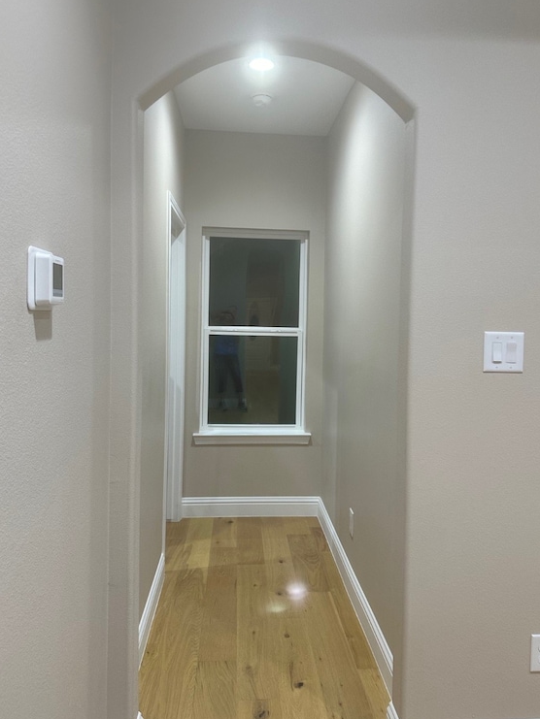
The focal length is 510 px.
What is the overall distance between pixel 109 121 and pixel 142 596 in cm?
177

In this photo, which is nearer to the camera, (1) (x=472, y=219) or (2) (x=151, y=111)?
(1) (x=472, y=219)

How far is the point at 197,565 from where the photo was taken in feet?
9.37

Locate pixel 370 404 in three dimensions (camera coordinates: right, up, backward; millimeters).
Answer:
(441, -194, -2234)

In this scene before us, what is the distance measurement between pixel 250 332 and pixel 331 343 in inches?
26.2

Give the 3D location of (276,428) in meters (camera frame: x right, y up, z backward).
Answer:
(0.05, -0.49, -3.64)

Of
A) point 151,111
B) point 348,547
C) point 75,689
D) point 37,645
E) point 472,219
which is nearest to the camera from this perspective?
point 37,645

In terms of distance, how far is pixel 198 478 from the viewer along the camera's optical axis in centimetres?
350

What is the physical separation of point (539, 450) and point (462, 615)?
56 centimetres

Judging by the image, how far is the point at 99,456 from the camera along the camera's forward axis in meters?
1.41

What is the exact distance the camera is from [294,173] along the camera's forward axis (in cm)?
335

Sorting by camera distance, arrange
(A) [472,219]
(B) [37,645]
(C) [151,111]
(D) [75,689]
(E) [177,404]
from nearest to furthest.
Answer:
(B) [37,645] → (D) [75,689] → (A) [472,219] → (C) [151,111] → (E) [177,404]

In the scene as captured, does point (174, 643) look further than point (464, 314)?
Yes

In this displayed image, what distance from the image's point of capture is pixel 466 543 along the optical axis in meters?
1.57

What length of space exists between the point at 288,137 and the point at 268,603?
9.13ft

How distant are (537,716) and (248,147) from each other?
3.19 meters

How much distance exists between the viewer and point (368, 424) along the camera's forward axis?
7.42 feet

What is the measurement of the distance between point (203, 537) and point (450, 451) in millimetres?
2079

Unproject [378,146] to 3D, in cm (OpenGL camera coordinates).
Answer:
(47, 92, -214)

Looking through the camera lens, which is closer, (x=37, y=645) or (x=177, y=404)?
(x=37, y=645)

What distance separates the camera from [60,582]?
113 cm

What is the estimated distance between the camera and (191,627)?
7.56ft

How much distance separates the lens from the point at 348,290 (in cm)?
271
